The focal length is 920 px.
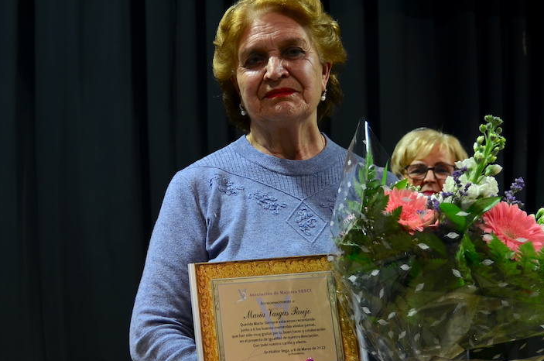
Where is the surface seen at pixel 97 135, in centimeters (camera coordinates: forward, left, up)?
(350, 67, 17)

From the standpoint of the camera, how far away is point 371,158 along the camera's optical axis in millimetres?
1277

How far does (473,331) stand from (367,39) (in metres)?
2.75

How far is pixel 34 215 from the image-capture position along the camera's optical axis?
3460mm

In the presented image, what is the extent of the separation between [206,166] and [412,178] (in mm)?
1186

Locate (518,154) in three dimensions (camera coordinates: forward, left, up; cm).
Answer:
(385, -99, 10)

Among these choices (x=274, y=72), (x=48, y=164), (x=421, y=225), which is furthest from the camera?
(x=48, y=164)

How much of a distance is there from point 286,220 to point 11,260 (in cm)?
211

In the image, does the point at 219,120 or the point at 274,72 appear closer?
the point at 274,72

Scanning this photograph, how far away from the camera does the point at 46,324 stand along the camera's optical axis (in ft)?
11.0

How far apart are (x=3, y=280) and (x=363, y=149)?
2.32 meters

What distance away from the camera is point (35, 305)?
336cm

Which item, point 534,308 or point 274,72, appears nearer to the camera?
point 534,308

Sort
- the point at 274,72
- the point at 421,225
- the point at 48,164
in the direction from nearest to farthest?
the point at 421,225, the point at 274,72, the point at 48,164

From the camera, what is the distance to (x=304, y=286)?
1346 mm

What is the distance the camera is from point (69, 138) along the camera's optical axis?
3.50m

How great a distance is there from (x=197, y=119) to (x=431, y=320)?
8.03 ft

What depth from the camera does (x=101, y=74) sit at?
355 cm

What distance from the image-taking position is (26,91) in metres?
3.56

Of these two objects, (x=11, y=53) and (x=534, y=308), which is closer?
(x=534, y=308)

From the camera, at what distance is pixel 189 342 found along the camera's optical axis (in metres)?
1.38

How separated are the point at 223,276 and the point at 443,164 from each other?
1.43 meters

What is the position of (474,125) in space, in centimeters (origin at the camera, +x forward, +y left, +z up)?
(382, -81, 22)
